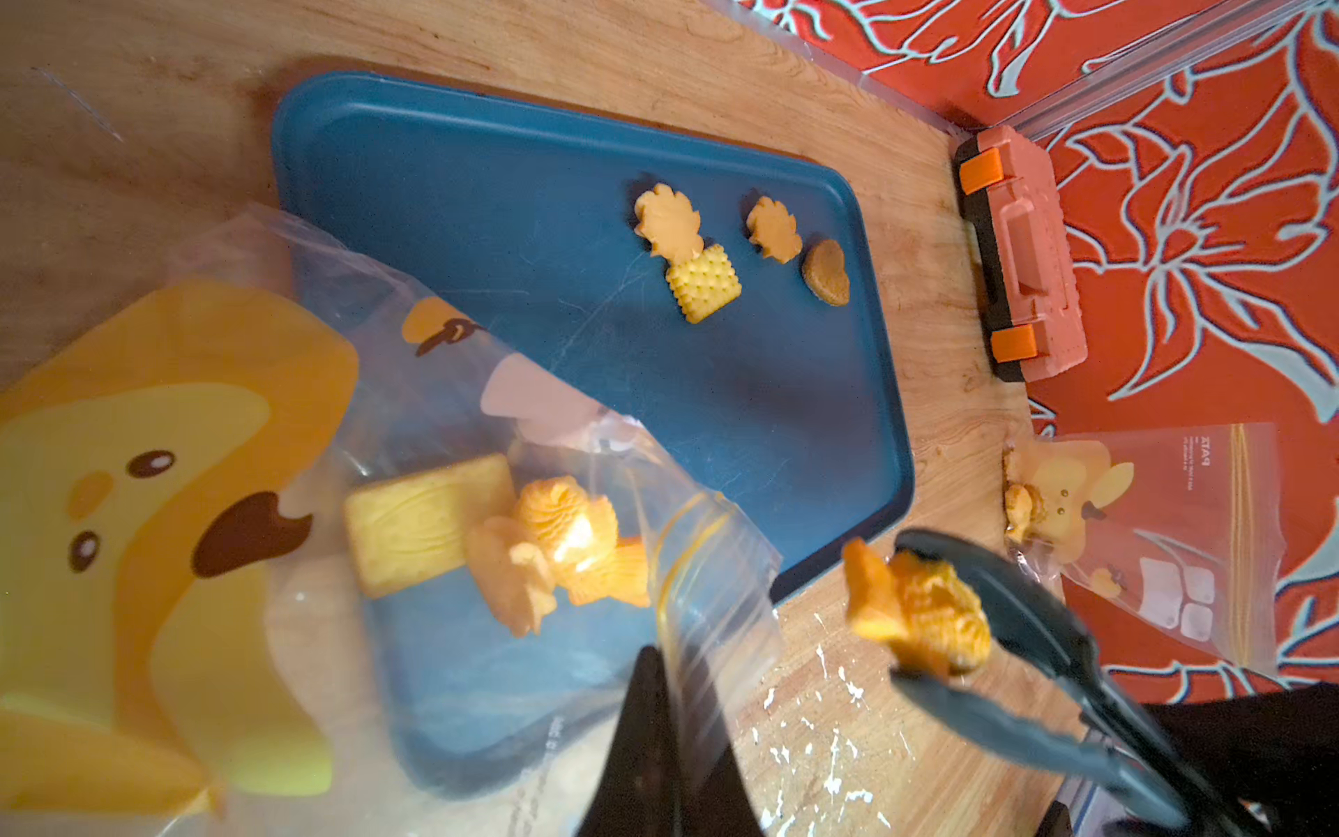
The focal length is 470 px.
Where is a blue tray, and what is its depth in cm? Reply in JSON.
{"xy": [481, 190], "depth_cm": 21.4}
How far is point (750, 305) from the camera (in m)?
0.312
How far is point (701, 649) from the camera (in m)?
0.084
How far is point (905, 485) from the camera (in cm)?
39.4
